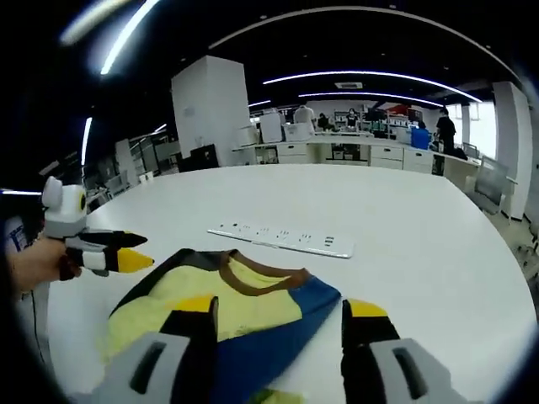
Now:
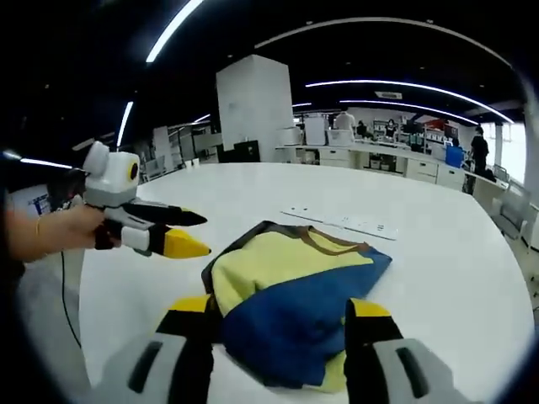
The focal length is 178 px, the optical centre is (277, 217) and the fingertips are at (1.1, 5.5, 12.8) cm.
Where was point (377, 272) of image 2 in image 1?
[314, 324]
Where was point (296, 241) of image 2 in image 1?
[212, 276]
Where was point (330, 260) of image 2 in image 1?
[249, 305]
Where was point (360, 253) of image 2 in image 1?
[291, 293]
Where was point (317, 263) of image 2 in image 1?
[233, 308]
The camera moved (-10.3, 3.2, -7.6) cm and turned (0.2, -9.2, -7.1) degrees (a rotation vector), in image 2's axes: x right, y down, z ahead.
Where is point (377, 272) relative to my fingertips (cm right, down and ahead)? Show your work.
In image 1: (314, 324)
Lens distortion: large, but it mostly cancels out here
Without the rotation = (314, 324) rotated by (-0.2, 9.2, 7.1) degrees = (331, 335)
Shift in y = 335 - 272 = 63 px
Pixels from centre = 335 - 217 = 118 px
Depth = (focal length * move down - pixels from centre * move ahead) / shift = (178 * 3.2 - 118 * (-7.6)) / 63 = (569.6 - (-896.8)) / 63 = 1466.4 / 63 = 23.3 cm
Right of the camera ~ 15.4 cm
Down from the camera ~ 8.5 cm
Offset = (right, down, depth) - fingertips = (15.4, 8.5, 23.3) - (1.1, 5.5, 12.8) = (14.3, 3.0, 10.5) cm
If I closed now, would that point be between the fingertips? no
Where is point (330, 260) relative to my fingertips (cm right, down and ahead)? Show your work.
In image 1: (249, 305)
Lens distortion: too large to triangulate
Depth ~ 27.6 cm
Right of the camera ~ 8.7 cm
Down from the camera ~ 7.1 cm
Offset = (right, down, depth) - fingertips = (8.7, 7.1, 27.6) - (1.1, 5.5, 12.8) = (7.6, 1.6, 14.8) cm
If I closed now, would that point be between the fingertips? no
